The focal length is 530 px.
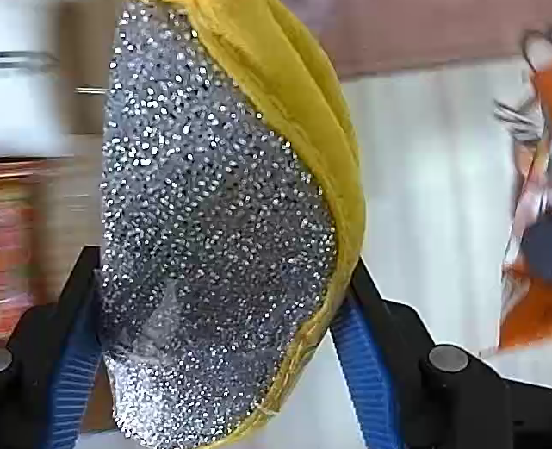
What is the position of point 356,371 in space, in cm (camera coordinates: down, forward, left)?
(2.9, 10.1, -1.6)

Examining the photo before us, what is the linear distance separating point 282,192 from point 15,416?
0.188ft

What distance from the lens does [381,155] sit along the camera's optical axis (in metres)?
0.346

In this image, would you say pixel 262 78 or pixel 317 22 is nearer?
pixel 262 78

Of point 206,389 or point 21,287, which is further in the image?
point 21,287

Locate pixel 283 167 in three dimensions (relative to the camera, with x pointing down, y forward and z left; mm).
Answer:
(-9, 87, -1)

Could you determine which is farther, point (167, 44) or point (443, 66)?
point (443, 66)

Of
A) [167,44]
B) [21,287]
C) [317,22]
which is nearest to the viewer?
[167,44]

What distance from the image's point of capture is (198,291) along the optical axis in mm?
96

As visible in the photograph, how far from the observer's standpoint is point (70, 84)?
279 mm

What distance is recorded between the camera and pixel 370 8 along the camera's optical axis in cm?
33.4

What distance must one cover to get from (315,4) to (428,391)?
0.969ft

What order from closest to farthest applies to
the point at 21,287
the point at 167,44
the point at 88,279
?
the point at 167,44, the point at 88,279, the point at 21,287

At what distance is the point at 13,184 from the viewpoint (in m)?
0.274

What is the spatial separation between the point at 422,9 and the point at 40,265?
306 millimetres

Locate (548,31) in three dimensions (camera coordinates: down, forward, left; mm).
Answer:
(-145, 373, -230)

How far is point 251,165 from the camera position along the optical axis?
86 mm

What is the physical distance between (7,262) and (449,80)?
1.028 ft

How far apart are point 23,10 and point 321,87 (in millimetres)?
210

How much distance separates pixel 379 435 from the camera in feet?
0.280

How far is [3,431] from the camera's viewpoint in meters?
0.069

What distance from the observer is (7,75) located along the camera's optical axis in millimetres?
241
